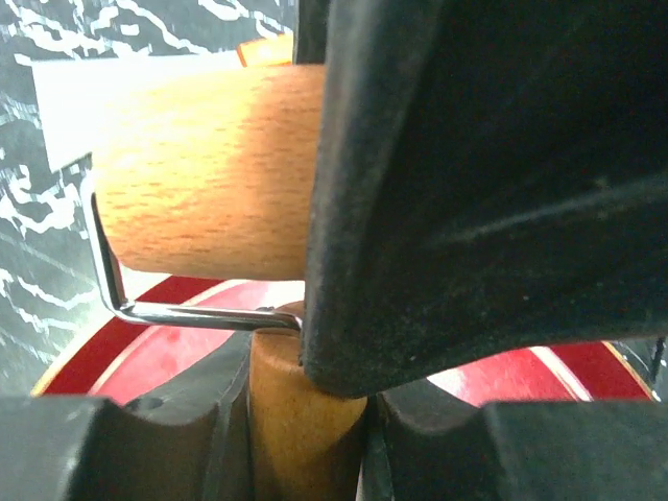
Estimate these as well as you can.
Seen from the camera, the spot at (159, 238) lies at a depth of 6 centimetres.
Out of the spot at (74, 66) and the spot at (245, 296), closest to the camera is the spot at (245, 296).
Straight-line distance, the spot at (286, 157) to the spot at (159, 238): 2 centimetres.
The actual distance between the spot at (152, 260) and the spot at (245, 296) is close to 16 centimetres.
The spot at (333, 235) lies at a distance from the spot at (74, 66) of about 31 centimetres.
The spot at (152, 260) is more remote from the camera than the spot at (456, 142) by 3 centimetres.
